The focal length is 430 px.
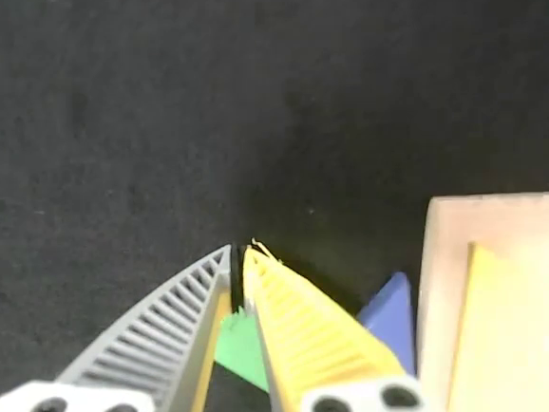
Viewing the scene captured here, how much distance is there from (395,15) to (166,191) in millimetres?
74

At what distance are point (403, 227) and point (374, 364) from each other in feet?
0.163

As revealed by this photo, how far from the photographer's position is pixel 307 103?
0.111 meters

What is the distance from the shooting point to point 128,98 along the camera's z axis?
110mm

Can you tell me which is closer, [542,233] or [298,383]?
[298,383]

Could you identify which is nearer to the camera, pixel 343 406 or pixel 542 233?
pixel 343 406

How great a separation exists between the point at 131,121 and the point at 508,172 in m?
0.101

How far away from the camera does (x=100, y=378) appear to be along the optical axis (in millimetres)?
79

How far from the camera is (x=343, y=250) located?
5.01 inches

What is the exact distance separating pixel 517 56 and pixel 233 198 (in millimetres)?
80

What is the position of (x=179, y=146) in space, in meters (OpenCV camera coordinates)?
(-0.025, -0.016, 0.115)

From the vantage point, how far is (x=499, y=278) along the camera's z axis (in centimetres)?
12.7

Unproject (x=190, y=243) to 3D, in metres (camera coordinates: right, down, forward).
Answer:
(-0.025, 0.011, 0.126)

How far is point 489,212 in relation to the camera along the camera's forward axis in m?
0.120

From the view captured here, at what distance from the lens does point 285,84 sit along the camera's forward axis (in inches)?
4.29

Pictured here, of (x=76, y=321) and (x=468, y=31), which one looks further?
(x=76, y=321)

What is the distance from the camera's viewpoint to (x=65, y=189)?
0.391ft

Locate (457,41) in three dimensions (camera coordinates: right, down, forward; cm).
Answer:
(4.4, -4.0, 10.5)

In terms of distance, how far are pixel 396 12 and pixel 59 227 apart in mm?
107

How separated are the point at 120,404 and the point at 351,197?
7.7cm

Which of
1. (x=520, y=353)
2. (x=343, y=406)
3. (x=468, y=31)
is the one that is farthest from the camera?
(x=520, y=353)

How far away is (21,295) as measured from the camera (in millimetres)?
133

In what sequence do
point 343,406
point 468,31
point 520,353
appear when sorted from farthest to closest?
1. point 520,353
2. point 468,31
3. point 343,406
